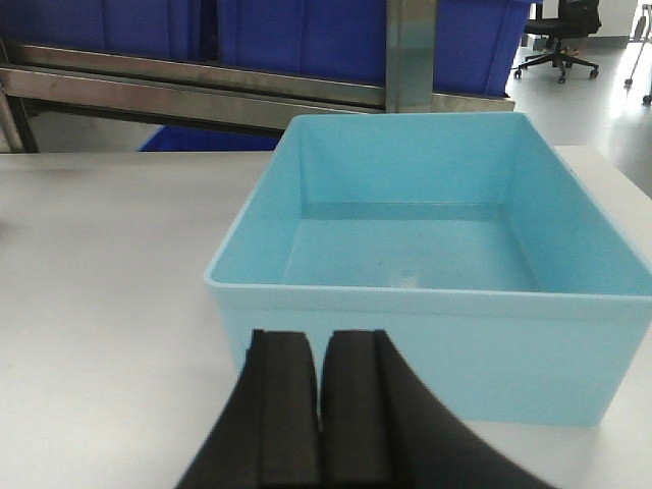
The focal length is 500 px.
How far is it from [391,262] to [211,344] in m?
0.183

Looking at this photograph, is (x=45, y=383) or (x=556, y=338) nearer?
(x=556, y=338)

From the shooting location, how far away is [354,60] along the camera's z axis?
29.55 inches

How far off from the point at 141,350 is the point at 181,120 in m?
0.469

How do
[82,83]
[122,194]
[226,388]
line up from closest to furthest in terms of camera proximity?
[226,388] < [122,194] < [82,83]

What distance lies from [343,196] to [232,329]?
0.303 meters

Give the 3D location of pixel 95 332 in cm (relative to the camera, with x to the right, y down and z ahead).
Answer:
(-18.5, 8.4, 40.8)

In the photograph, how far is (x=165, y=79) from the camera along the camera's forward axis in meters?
0.762

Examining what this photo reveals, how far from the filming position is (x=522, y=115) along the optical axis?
502 millimetres

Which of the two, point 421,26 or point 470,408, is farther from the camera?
point 421,26

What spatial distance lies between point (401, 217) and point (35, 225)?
406 mm

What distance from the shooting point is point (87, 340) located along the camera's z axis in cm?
40.0

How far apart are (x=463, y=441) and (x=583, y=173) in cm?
62.4

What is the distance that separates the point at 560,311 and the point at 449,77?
0.547 metres

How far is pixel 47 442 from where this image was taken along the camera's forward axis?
319 millimetres

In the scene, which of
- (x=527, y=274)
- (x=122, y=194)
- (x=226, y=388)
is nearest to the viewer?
(x=226, y=388)

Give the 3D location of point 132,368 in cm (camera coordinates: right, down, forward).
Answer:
(-14.1, 10.3, 37.3)

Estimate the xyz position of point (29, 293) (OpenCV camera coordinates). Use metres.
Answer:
(-0.265, 0.059, 0.456)

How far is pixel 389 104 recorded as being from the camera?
698mm

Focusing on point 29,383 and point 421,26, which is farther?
point 421,26

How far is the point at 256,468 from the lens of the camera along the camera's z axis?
7.0cm

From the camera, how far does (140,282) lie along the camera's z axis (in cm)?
46.5

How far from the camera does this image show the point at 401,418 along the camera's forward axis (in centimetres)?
7.8
